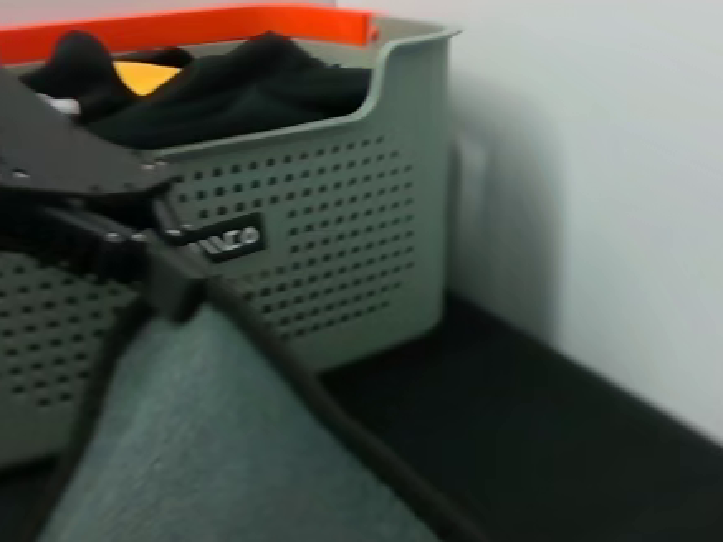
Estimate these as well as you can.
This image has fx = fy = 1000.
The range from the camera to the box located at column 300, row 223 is 22.0 inches.
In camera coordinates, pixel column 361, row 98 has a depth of 22.4 inches.
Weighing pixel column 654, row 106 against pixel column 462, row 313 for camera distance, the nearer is pixel column 654, row 106.
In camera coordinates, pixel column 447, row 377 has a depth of 24.2 inches.
